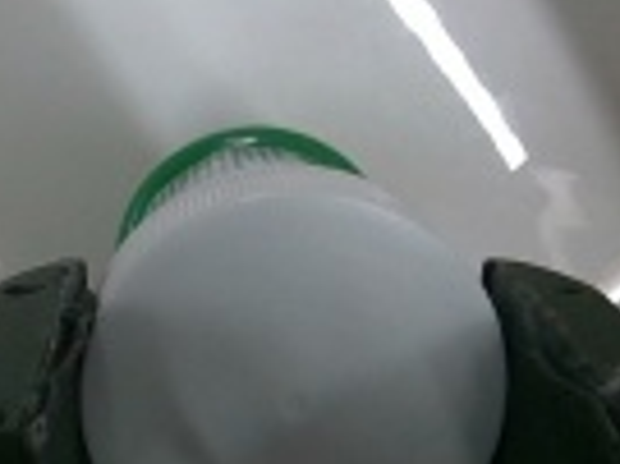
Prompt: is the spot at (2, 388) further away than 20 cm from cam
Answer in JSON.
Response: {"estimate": false}

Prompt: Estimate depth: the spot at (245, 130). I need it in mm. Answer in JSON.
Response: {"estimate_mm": 157}

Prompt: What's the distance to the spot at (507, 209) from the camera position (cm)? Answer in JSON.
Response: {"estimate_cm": 17.1}

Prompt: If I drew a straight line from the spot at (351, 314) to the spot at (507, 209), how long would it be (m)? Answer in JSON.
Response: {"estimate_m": 0.087}

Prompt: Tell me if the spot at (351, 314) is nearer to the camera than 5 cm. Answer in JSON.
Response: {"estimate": false}

